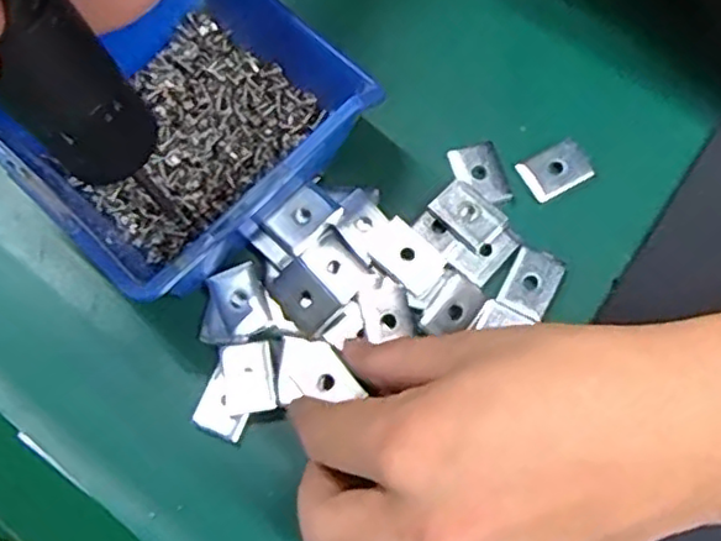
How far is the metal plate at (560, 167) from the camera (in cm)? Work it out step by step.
Edge pixels: (525, 185), (585, 153)
Real size ~ 2.9 cm
Apparent size = sqrt((585 - 525)**2 + (185 - 153)**2) = 68 px
Focal length ~ 740 px
Distance from the camera = focal length * real size / apparent size = 740 * 2.9 / 68 = 31.6 cm
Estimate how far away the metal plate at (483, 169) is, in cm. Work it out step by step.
Edge pixels: (473, 145), (495, 204)
Real size ~ 2.7 cm
Apparent size = sqrt((495 - 473)**2 + (204 - 145)**2) = 63 px
Distance from the camera = focal length * real size / apparent size = 740 * 2.7 / 63 = 31.7 cm
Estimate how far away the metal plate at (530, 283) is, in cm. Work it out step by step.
Edge pixels: (547, 253), (518, 312)
Real size ~ 2.7 cm
Apparent size = sqrt((547 - 518)**2 + (312 - 253)**2) = 66 px
Distance from the camera = focal length * real size / apparent size = 740 * 2.7 / 66 = 30.3 cm
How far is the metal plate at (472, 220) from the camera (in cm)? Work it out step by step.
Edge pixels: (442, 190), (494, 238)
Real size ~ 2.9 cm
Apparent size = sqrt((494 - 442)**2 + (238 - 190)**2) = 71 px
Distance from the camera = focal length * real size / apparent size = 740 * 2.9 / 71 = 30.2 cm
